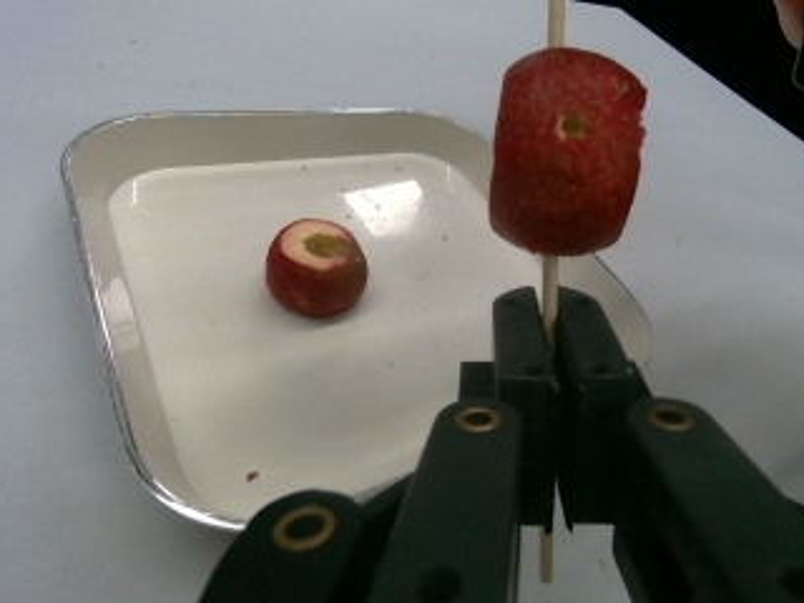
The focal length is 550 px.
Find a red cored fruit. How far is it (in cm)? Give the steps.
Position in the image: (569, 141)
Edge pixels: (553, 255), (580, 51)
Size in pixels = sqrt((580 - 553)^2 + (255 - 51)^2) = 206 px
True size: about 2.8 cm
Distance from the camera = focal length * true size / size in pixels = 550 * 2.8 / 206 = 7.5 cm
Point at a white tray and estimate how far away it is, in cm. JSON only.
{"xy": [275, 403], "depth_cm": 14.0}
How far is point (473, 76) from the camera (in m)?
0.326
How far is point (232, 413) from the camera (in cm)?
13.5
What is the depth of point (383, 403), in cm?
15.0
